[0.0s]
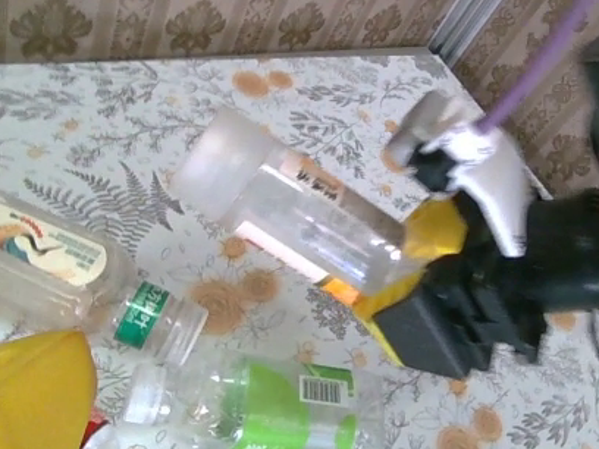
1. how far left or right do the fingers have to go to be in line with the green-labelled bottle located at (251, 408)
That's 7.0 cm to the left.
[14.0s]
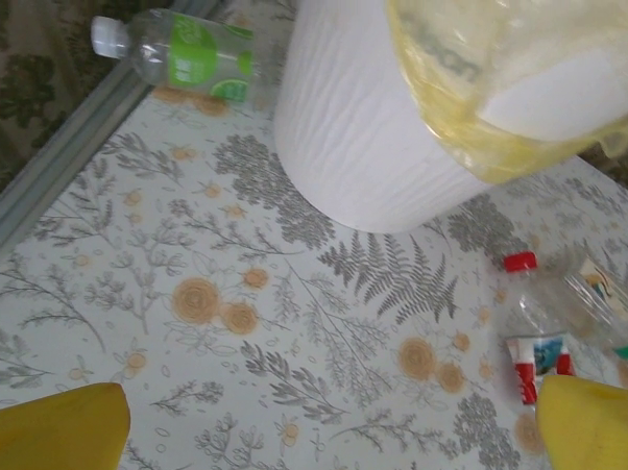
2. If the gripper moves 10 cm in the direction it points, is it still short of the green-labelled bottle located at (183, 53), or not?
Yes.
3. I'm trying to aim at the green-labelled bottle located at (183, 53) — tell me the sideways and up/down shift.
Needs 12.5 cm to the left and 7.3 cm up to point at the green-labelled bottle located at (183, 53).
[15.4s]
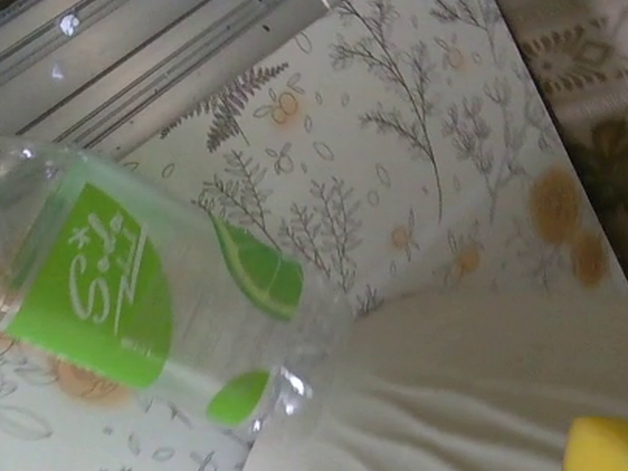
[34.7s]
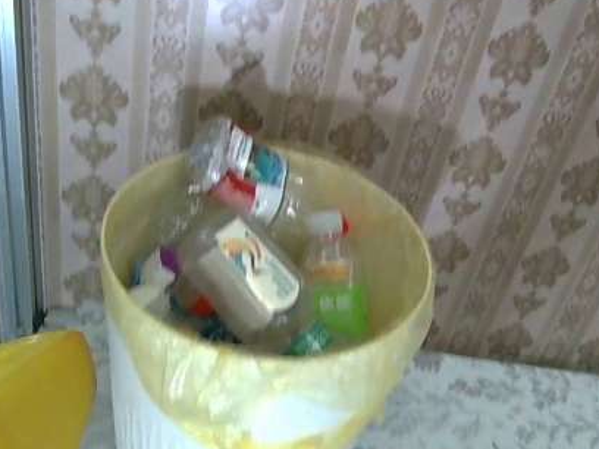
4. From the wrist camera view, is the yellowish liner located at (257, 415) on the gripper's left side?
Yes.
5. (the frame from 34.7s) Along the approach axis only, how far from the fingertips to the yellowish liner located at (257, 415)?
The yellowish liner located at (257, 415) is 17.7 cm ahead.
